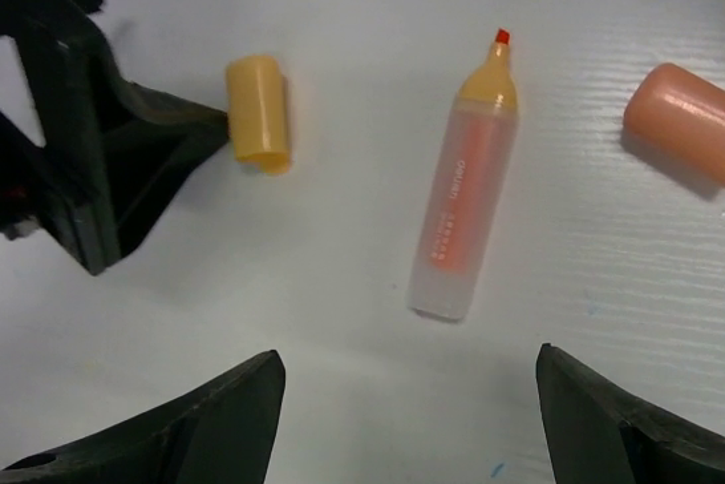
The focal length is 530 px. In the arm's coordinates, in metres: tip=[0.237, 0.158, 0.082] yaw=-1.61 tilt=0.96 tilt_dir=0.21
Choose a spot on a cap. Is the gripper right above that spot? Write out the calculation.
Cap: at (680, 113)
Going straight down, the gripper lands at: (464, 348)
Offset right in the picture ≈ 0.076 m
Offset up in the picture ≈ 0.073 m
Picture right, in the arm's axes = (cos(yaw), sin(yaw)) = (cos(-1.61), sin(-1.61)) = (-0.039, -0.999)
Picture up, in the arm's axes = (-sin(yaw), cos(yaw)) = (0.999, -0.039)
Move = offset right * picture right + offset up * picture up = 0.076 * (-0.039, -0.999) + 0.073 * (0.999, -0.039) = (0.070, -0.079) m
New position = tip + move = (0.237, 0.158) + (0.070, -0.079) = (0.307, 0.079) m
Distance to move = sqrt(0.070^2 + (-0.079)^2) = 0.106 m
Lined up (within 0.02 m)? 0.106 >= 0.02, so no
